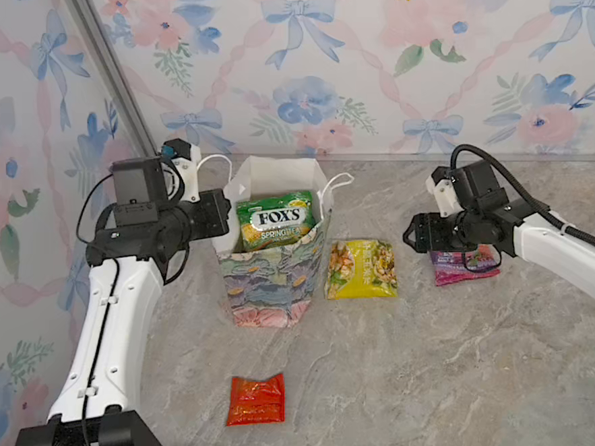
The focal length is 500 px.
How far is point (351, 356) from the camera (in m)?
0.914
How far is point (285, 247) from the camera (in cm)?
76.5
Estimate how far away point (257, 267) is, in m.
0.794
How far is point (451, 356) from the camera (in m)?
0.920
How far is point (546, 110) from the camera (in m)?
1.167
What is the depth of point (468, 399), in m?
0.871
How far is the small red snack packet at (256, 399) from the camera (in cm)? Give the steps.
Actual size ≈ 9.5 cm
Opposite edges: (228, 400), (285, 398)
Size in the image = √((285 - 228)² + (400 - 398)²) = 57 px
Distance = focal length × actual size / size in the image = 500 × 9.5 / 57 = 83.3 cm
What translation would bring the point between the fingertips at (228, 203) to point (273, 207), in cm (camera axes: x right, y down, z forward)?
6.5, 0.7, 5.0
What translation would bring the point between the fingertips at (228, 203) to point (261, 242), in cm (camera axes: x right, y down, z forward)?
4.9, 6.5, 2.7
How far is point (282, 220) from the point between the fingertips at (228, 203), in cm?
9.9
